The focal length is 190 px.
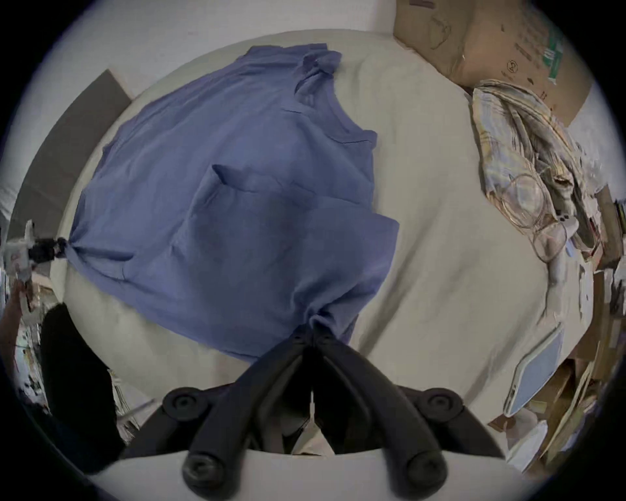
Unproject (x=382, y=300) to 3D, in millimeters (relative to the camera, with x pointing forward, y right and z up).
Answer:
(116, 47, -33)

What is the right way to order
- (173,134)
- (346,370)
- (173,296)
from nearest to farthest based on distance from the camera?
(346,370), (173,296), (173,134)

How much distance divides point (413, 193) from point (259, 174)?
5.22 inches

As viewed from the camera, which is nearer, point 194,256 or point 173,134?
point 194,256

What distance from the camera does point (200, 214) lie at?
0.14 meters

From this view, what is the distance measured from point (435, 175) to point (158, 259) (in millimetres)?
272

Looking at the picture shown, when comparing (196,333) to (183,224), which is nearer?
(196,333)

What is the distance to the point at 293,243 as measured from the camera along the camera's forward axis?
0.13 meters

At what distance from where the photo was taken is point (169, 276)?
12.9 cm

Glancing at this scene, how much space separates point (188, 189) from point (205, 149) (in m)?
0.05

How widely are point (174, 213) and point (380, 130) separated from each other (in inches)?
8.91

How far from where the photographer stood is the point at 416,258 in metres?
0.12

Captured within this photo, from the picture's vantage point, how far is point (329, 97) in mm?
176

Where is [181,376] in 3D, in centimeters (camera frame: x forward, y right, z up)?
(11.2, -11.8, -11.3)

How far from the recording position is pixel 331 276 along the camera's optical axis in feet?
0.37

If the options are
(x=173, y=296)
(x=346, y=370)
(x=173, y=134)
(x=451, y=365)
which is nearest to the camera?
(x=346, y=370)

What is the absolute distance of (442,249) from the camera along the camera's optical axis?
4.82 inches

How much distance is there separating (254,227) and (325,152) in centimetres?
8.9

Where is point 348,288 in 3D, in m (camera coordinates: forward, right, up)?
(0.111, 0.022, -0.023)

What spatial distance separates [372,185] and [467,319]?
5.23 inches

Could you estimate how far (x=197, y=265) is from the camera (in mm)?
130

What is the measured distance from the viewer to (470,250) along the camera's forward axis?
120mm

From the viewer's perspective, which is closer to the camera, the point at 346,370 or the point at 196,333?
the point at 346,370
